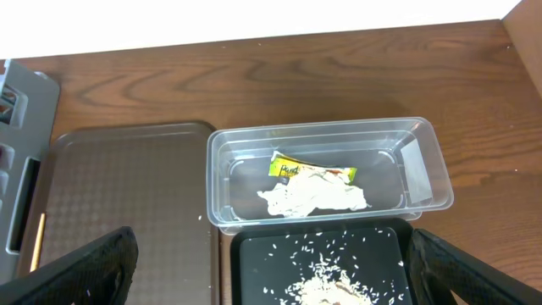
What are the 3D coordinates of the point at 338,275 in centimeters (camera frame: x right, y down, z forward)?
(10.5, 18.7, 41.1)

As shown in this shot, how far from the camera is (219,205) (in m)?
0.37

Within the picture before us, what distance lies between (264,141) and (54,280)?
371 millimetres

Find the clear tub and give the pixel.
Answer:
[322,128]

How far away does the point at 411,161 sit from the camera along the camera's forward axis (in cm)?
43.4

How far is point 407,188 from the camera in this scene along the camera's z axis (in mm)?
448

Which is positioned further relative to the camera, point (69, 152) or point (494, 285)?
point (69, 152)

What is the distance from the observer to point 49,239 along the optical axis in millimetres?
434

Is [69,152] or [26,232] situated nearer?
[26,232]

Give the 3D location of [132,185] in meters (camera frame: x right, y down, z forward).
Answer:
(-0.230, 0.059, 0.464)

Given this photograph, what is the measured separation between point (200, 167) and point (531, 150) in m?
0.59

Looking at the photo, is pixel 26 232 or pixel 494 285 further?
pixel 26 232

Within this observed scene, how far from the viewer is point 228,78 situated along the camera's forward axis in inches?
21.32

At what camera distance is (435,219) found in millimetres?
444

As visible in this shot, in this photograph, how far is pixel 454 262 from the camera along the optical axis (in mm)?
72

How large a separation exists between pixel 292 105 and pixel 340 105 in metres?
0.09

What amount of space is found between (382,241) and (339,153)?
156mm

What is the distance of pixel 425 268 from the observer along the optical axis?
0.09m
